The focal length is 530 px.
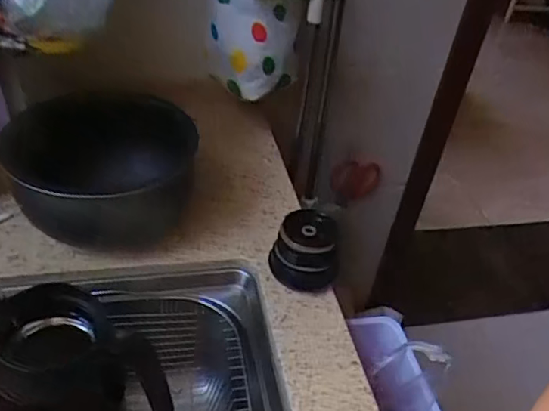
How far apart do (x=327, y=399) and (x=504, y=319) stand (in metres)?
1.185

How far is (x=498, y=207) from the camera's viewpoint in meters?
1.821

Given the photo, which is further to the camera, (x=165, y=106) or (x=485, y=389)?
(x=485, y=389)

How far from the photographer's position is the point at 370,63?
87.1cm

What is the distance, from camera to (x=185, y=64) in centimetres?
91.8

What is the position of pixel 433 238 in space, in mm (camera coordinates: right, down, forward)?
(541, 112, 1809)

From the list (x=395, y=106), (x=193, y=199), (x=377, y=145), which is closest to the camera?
(x=193, y=199)

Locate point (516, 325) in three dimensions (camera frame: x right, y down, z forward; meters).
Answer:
(0.703, 0.349, 1.547)

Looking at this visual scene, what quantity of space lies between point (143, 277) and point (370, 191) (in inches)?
27.34

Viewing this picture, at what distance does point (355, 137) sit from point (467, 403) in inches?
35.27

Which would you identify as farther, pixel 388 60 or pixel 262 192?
pixel 388 60

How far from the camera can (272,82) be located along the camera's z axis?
30.81 inches

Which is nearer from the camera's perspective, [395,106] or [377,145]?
[395,106]

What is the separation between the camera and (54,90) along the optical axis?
79.5cm

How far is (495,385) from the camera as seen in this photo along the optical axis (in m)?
1.554

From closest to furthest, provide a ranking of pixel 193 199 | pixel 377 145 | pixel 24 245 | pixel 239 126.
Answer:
pixel 24 245, pixel 193 199, pixel 239 126, pixel 377 145

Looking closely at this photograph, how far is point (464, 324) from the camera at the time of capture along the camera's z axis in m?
1.538

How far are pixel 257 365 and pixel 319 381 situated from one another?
8.7cm

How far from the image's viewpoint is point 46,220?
62.7 cm

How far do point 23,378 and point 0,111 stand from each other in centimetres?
32.6

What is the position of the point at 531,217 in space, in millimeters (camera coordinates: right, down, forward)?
(900, 44, 1863)

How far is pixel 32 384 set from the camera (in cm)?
54.5

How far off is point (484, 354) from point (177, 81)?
46.98 inches
